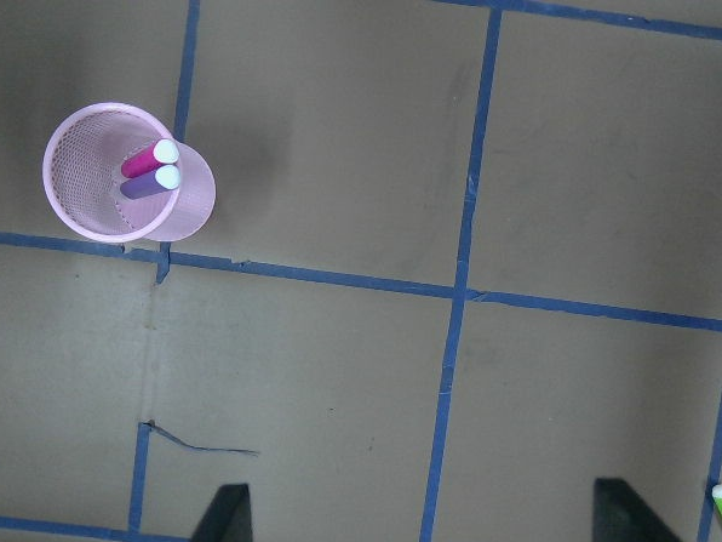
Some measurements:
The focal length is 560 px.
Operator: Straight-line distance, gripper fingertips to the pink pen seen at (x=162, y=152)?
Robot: 28.9 centimeters
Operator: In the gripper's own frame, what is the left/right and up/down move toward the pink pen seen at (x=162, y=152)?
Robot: left 14.9 centimeters and up 12.3 centimeters
